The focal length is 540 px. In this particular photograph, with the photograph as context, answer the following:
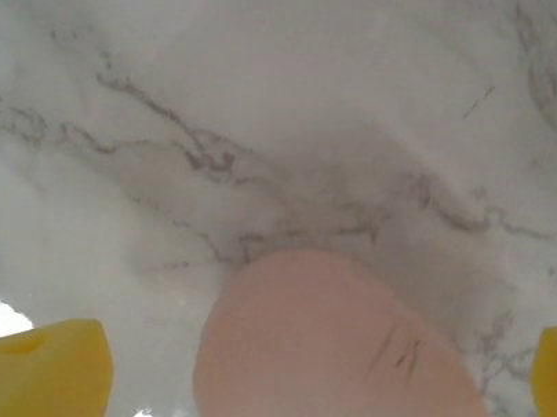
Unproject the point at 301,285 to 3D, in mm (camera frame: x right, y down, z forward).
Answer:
(4, 15, 103)

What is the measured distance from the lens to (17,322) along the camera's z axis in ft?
0.395

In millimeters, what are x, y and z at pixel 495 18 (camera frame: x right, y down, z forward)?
(41, -36, 98)

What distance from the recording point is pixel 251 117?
105mm

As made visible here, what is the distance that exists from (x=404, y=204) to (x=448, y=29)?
35mm

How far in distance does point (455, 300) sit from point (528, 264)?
0.057 feet

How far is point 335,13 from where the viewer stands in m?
0.099

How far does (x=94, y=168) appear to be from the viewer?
11.0 centimetres

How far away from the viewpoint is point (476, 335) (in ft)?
0.389

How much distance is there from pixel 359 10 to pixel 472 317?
6.9 centimetres

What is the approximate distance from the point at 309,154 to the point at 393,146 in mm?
17

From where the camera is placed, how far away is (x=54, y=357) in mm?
78

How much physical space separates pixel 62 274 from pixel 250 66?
59 mm

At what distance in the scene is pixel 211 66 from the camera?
103mm

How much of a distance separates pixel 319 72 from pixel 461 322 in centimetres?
6.3

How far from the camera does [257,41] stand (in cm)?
10.1

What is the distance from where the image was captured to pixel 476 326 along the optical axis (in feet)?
0.387

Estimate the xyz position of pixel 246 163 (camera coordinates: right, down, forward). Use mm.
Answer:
(-6, -9, 108)
